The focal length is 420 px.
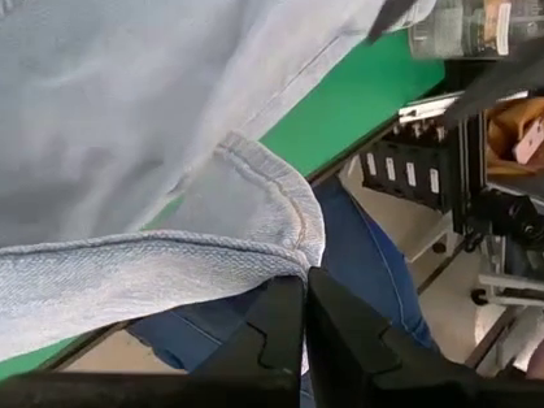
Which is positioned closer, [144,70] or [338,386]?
[338,386]

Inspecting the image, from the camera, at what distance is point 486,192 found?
719 millimetres

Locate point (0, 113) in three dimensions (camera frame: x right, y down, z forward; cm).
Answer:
(-18.9, -6.3, 28.2)

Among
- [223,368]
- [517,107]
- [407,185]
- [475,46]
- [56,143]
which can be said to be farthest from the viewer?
[517,107]

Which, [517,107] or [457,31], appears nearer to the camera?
[457,31]

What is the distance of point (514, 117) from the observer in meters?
1.075

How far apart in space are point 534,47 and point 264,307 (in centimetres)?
21.1

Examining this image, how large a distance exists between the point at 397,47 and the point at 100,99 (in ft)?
1.250

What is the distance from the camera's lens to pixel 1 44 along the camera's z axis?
0.896ft

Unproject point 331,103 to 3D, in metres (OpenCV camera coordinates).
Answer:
(0.068, -0.115, 0.489)

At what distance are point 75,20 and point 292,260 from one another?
0.278 meters

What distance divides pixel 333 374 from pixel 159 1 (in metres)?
0.319

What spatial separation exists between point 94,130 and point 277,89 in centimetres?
16.9

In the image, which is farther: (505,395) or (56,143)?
(56,143)

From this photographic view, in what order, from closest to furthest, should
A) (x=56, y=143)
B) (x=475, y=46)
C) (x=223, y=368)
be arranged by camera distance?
(x=223, y=368) → (x=56, y=143) → (x=475, y=46)

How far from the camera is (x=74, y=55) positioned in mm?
297

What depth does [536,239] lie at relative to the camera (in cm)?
64.9

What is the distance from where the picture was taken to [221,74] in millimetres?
351

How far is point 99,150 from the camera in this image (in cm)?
32.5

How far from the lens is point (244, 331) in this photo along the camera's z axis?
2.70 inches

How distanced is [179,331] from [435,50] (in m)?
0.521

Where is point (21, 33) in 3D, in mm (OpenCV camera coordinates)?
(-171, -116, 277)

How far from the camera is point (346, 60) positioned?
48.6 centimetres
